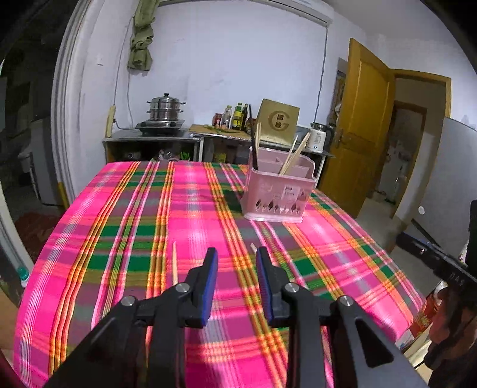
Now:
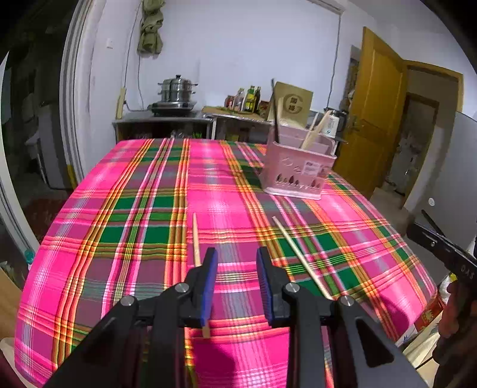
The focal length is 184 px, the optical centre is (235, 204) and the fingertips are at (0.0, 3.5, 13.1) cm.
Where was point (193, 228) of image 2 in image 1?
[172, 257]
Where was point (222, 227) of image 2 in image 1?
[201, 256]
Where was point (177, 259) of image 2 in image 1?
[157, 287]
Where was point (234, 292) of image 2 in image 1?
[210, 319]
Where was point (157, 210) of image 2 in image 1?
[140, 238]
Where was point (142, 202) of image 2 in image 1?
[126, 230]
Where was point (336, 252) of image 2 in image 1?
[315, 277]
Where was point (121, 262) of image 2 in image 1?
[107, 288]
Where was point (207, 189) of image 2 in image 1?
[187, 217]
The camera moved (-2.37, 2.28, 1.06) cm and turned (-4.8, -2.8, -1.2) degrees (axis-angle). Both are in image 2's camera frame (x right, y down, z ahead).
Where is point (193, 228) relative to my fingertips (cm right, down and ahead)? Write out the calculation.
In image 1: (172, 257)
Lens distortion: too large to triangulate
Depth ≈ 27.1 cm
Right of the camera ≈ -6.5 cm
Down from the camera ≈ 3.5 cm
From the fingertips = (right, down, depth) - fingertips = (-6.5, 3.5, 27.1) - (0.0, 3.5, 13.1) = (-6.5, 0.0, 14.0) cm
Would closing now pinch that exact spot? no
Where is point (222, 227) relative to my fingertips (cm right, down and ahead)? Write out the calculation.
In image 1: (201, 256)
Lens distortion: too large to triangulate
Depth ≈ 28.3 cm
Right of the camera = (x - centre x) · depth / focal length = (222 - 235) · 28.3 / 184 = -2.0 cm
Down from the camera = (y - centre y) · depth / focal length = (227 - 204) · 28.3 / 184 = 3.5 cm
From the fingertips = (right, down, depth) - fingertips = (-2.0, 3.5, 28.3) - (0.0, 3.5, 13.1) = (-2.0, 0.0, 15.2) cm
Would closing now pinch that exact spot? no
